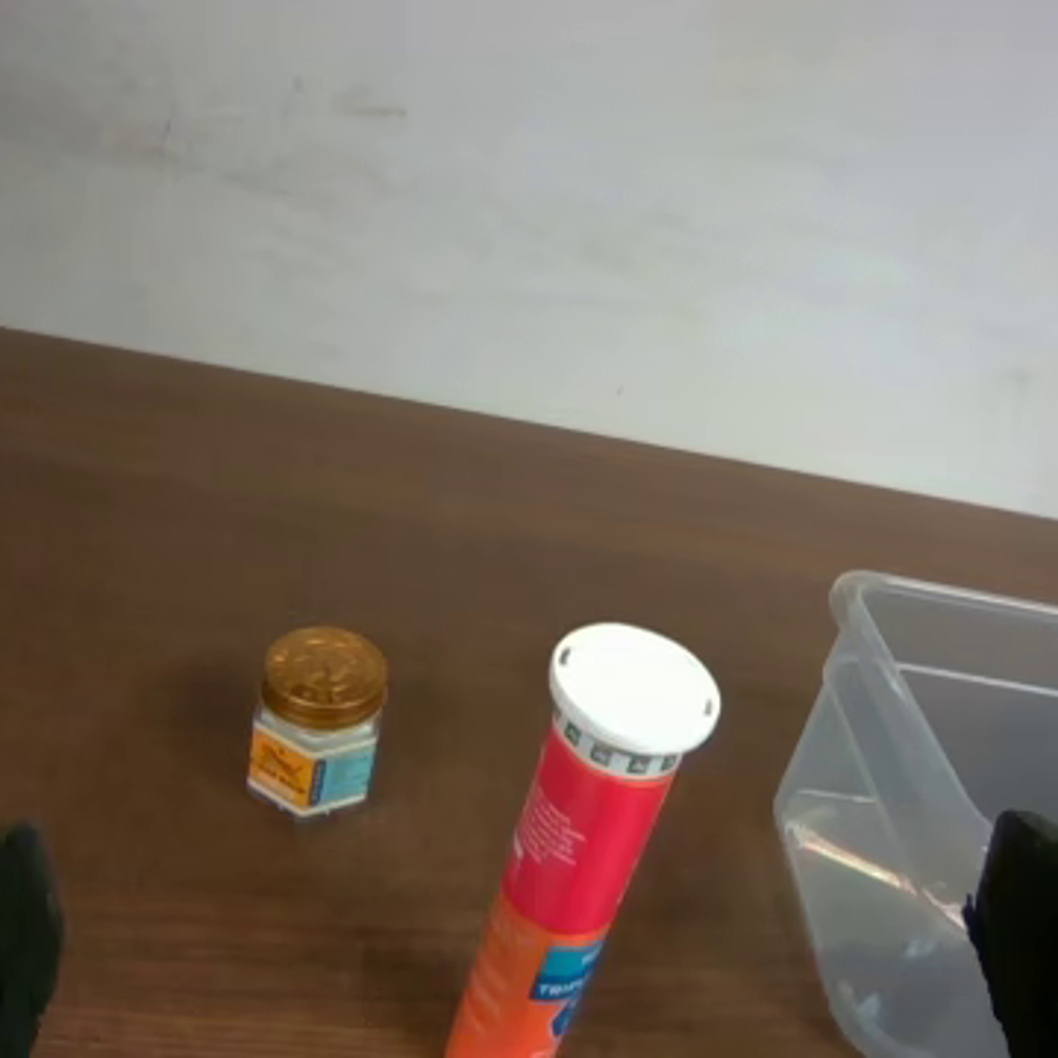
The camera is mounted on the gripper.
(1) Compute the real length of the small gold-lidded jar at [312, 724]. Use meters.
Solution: 0.060
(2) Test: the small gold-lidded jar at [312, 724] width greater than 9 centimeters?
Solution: No.
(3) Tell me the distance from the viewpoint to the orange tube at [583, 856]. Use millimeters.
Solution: 184
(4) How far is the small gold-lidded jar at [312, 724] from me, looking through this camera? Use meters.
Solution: 0.293
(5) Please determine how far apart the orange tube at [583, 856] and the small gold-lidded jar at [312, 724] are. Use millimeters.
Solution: 133
